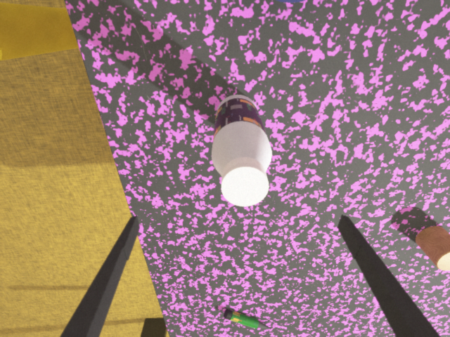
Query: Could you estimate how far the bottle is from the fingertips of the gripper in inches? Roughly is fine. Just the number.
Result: 2
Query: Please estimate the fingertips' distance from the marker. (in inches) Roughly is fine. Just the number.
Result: 16
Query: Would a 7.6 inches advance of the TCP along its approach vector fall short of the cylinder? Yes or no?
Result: No.
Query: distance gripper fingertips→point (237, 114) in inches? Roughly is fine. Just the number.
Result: 4
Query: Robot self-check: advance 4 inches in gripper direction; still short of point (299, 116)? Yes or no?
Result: Yes.
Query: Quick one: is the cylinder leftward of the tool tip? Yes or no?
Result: No.
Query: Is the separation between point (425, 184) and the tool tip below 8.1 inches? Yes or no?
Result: No.
